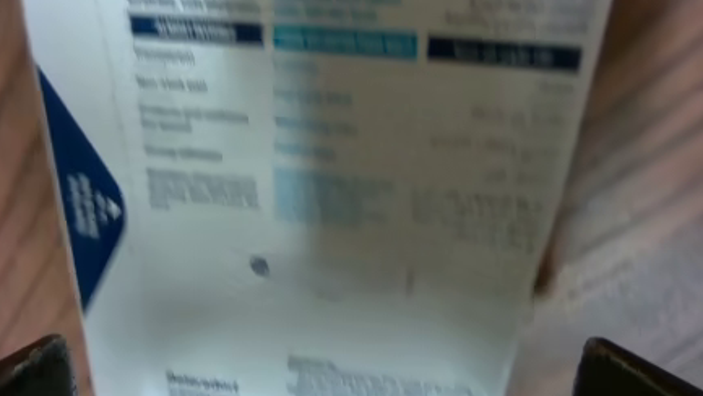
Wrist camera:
If I'm looking through this camera, how far away is the white box seen at 327,127, in millimetres? No need to be exact. Just the number. 98
depth check: pixel 39,221 beyond pixel 614,362? yes
I'd like the distance from the camera to pixel 569,237. Answer in millimetres. No need to be exact. Just the number. 106
From this vantage point, how far off is pixel 319,159, in millimetres? No need to be exact. Just the number. 101
What's the distance to pixel 520,109 from the camera position, in millimetres? No need to be exact. Just the number. 94
